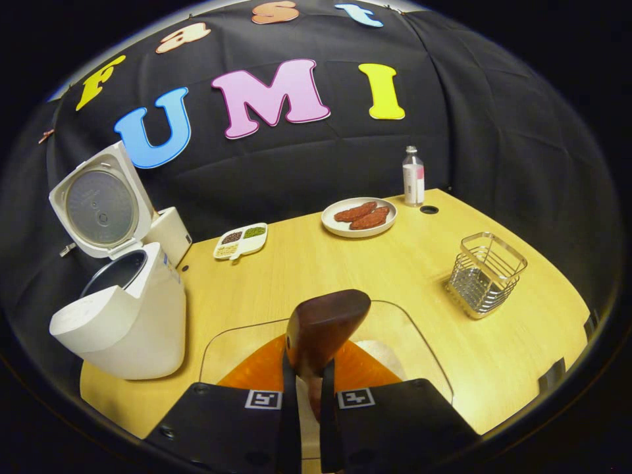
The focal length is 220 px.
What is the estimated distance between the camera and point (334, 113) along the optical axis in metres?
0.601

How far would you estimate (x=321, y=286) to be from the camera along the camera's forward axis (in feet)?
1.199

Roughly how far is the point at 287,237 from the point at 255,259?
11.1cm

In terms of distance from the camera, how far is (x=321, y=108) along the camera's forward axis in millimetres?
581

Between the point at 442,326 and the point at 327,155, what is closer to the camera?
the point at 442,326

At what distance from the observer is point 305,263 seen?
1.426ft

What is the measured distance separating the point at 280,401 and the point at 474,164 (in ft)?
3.496

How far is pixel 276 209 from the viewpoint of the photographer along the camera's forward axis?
2.353 ft

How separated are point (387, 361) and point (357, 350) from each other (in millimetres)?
153

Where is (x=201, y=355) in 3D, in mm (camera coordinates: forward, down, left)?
(248, 215, 180)

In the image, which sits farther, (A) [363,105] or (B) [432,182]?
(B) [432,182]

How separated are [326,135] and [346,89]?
0.228 metres

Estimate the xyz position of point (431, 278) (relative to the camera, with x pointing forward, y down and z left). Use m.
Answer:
(0.322, 0.079, -0.202)

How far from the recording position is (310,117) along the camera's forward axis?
590 mm

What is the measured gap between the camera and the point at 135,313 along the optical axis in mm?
171

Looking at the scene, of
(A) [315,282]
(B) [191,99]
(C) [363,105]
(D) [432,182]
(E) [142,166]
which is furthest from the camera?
(D) [432,182]

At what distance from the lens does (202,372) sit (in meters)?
0.216

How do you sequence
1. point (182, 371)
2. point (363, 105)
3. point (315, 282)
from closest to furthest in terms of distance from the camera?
point (182, 371) < point (315, 282) < point (363, 105)

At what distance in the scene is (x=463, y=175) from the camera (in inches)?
30.60

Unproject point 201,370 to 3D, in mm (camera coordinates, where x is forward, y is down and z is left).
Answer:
(220, 229, 170)

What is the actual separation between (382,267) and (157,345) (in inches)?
15.74

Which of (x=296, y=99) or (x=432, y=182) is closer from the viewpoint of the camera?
(x=296, y=99)

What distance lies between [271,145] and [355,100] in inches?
14.03
